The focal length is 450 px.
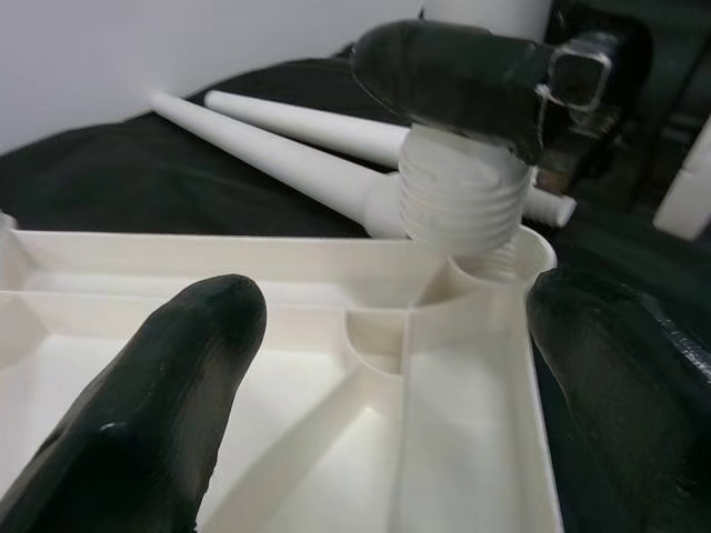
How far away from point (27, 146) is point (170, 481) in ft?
1.757

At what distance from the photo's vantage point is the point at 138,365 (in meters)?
0.064

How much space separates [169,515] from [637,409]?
0.069m

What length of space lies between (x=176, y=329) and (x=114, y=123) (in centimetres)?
54.3

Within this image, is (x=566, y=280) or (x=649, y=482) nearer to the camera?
(x=649, y=482)

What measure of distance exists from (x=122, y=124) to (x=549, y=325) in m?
0.576

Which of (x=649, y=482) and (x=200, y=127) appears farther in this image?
(x=200, y=127)

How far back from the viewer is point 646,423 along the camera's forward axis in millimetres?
64

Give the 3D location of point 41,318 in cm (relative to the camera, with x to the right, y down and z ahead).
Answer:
(-17.4, 2.8, 24.4)

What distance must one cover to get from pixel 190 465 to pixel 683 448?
6.8 centimetres

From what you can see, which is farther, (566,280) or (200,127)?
(200,127)

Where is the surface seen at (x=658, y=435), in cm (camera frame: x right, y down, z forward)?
(4.1, 2.3, 6.2)

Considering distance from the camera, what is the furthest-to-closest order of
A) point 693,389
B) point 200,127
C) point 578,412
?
point 200,127, point 578,412, point 693,389

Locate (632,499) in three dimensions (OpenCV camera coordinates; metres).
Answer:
(0.042, 0.036, 0.069)

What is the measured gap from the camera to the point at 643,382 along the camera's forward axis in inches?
2.53

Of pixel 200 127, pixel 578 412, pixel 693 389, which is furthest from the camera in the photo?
pixel 200 127

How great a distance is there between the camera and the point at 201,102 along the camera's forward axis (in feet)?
1.832

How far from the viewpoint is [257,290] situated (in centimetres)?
10.0

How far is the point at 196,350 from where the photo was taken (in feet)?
0.224

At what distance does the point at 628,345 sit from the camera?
6.9cm

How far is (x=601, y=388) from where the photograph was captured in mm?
73

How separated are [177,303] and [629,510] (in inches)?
3.20

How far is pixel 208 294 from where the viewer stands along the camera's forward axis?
0.082 metres
